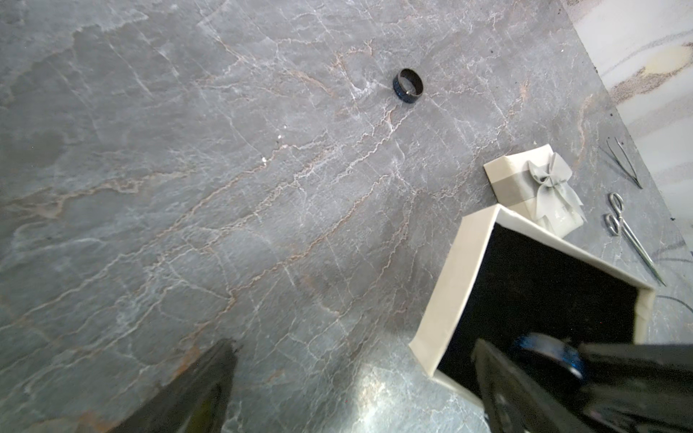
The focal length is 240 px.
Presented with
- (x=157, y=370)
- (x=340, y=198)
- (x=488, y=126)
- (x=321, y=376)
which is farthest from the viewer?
(x=488, y=126)

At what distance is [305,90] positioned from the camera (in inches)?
5.58

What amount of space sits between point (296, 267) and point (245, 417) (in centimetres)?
5.7

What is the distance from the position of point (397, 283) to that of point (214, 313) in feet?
0.299

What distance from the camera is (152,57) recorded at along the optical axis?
11.1 centimetres

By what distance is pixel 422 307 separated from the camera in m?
0.142

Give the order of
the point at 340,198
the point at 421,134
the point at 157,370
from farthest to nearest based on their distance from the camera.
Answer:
the point at 421,134 > the point at 340,198 > the point at 157,370

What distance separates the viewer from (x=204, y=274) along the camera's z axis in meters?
0.101

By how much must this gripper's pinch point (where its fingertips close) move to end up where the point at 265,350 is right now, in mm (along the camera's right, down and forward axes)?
(-37, 5, 9)

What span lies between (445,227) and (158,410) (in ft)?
0.518

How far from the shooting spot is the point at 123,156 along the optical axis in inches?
3.86

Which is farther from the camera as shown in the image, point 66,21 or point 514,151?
point 514,151

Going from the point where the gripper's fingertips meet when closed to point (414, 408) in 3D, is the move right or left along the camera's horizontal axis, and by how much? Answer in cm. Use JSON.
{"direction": "right", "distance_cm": 3.3}

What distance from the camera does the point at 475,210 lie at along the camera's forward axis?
7.14 inches

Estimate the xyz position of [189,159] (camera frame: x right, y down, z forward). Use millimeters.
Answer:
(-73, -23, 108)

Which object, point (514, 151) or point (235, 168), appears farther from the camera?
point (514, 151)

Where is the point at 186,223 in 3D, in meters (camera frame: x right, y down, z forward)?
(-0.070, 0.004, 0.102)

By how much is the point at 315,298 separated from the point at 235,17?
0.487ft

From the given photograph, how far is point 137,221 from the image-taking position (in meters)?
0.095

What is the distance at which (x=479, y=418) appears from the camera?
0.464ft

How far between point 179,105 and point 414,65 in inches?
6.42

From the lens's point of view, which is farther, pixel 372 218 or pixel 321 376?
pixel 372 218

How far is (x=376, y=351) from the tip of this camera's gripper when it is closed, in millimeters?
36

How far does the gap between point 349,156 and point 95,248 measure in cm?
11.7

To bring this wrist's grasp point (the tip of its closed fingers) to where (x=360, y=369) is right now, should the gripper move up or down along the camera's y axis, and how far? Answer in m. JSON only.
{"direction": "down", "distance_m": 0.021}

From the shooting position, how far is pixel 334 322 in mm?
119

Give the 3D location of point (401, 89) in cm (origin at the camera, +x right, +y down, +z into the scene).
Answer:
(3.5, -8.1, 16.9)
